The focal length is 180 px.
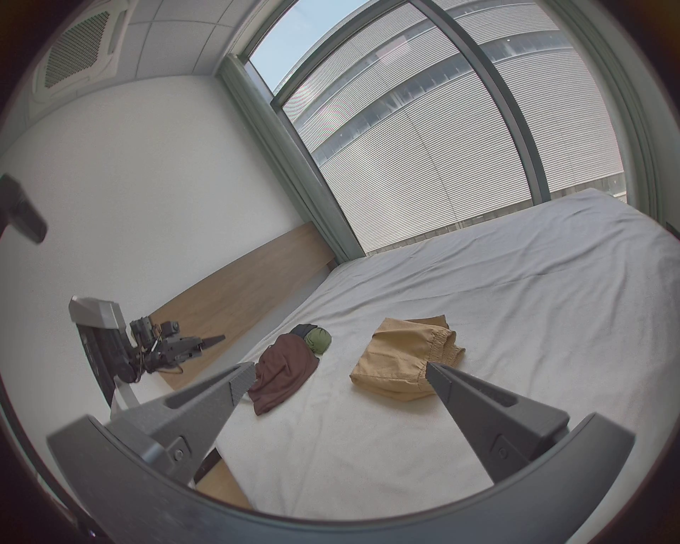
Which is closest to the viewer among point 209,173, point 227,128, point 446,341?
point 446,341

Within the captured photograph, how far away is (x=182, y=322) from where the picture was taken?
75.6 centimetres

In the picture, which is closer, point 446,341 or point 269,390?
point 446,341

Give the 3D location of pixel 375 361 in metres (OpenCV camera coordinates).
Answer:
(0.091, 0.226, 0.435)

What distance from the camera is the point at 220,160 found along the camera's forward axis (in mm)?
1116

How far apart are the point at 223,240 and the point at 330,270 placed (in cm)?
89.9

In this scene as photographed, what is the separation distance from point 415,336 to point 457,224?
3.484 feet

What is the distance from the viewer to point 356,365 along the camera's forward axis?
468 mm

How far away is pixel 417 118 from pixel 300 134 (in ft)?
3.167

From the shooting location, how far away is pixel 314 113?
46.85 inches

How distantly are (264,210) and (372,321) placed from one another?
1172mm

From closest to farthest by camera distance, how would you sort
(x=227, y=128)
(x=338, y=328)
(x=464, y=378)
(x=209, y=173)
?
(x=464, y=378) → (x=338, y=328) → (x=209, y=173) → (x=227, y=128)

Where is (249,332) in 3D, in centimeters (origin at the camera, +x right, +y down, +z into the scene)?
(-53.6, 35.7, 101.1)

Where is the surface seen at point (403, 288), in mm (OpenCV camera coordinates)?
(273, 68, 754)

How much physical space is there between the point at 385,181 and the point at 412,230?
410 millimetres

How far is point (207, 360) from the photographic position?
78.5 cm

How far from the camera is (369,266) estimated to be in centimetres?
123.9

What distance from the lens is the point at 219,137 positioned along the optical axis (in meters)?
1.125

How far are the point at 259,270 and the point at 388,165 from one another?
1143 millimetres

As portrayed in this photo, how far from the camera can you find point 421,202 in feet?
3.864

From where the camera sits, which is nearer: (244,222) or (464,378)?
(464,378)

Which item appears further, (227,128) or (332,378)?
(227,128)

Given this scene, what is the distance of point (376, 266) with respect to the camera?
1179 millimetres
